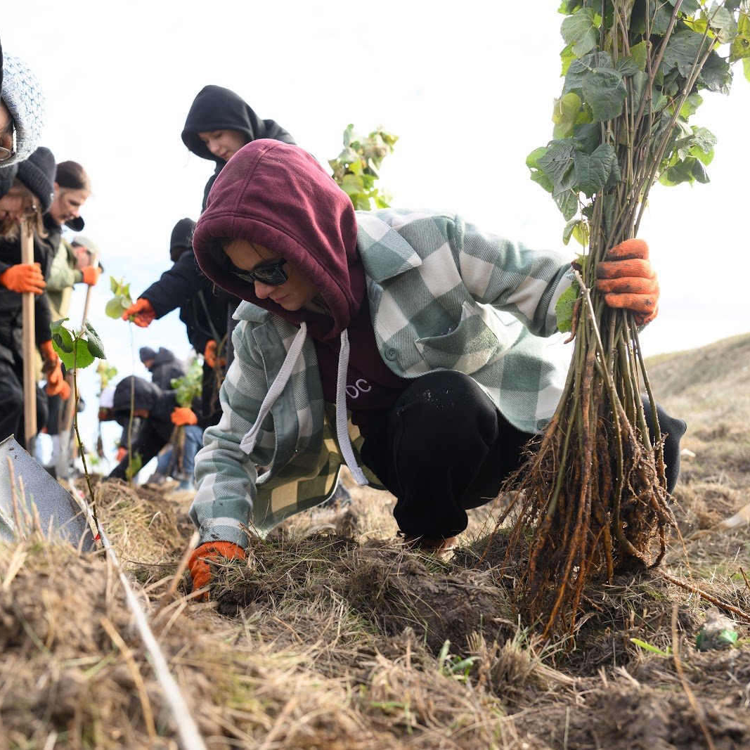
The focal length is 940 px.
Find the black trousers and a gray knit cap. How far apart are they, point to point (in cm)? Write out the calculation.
Black trousers: at (457, 452), depth ~ 172.3 cm
Gray knit cap: at (22, 105), depth ~ 186.6 cm
Gap in the image plane ~ 108.1 cm
Depth gap = 186.6 - 172.3 = 14.3 cm
Total distance = sqrt(gap in the image plane**2 + depth gap**2) = sqrt(108.1**2 + 14.3**2) = 109.0 cm
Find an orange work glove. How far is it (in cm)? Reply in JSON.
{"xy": [630, 280], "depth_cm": 147.8}
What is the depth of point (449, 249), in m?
1.766
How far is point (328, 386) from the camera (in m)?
1.958
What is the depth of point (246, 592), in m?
1.566
